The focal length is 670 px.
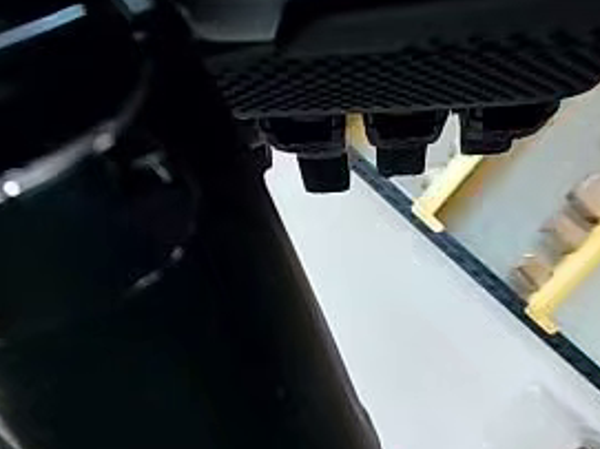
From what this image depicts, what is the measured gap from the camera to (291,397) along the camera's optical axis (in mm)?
58

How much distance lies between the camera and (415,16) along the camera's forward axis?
5.7 cm

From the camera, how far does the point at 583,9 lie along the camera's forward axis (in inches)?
2.24

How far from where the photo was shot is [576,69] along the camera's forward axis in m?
0.067

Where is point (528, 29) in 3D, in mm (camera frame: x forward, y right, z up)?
(59, 19, 16)

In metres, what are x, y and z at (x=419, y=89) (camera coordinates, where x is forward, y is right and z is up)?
(0.072, 0.012, 0.013)

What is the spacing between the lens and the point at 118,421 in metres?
0.054

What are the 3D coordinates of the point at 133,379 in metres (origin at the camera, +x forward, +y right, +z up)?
(0.054, -0.014, -0.013)

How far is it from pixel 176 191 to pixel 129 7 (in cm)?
1.3

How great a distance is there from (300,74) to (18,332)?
0.113 ft

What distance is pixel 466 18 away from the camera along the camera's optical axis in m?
0.057

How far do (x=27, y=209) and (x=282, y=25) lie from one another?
0.079 feet

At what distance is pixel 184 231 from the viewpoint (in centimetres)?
5.3

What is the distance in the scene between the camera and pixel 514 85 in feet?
0.233

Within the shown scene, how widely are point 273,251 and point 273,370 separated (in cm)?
1.0

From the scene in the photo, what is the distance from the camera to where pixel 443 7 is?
0.056m
